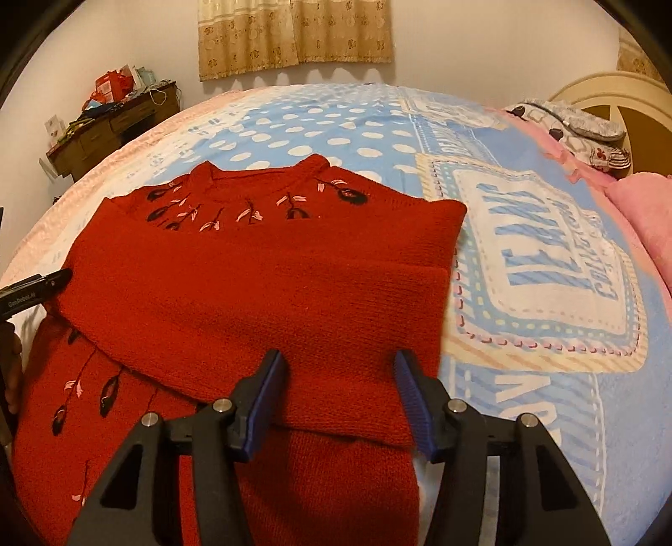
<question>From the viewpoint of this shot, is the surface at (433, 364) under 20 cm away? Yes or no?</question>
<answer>Yes.</answer>
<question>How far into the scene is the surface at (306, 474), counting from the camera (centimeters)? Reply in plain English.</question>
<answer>8.6 cm, roughly.</answer>
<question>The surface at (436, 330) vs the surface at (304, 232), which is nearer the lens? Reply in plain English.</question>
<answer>It looks like the surface at (436, 330) is nearer.</answer>
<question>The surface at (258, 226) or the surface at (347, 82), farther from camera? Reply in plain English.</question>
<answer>The surface at (347, 82), by depth.</answer>
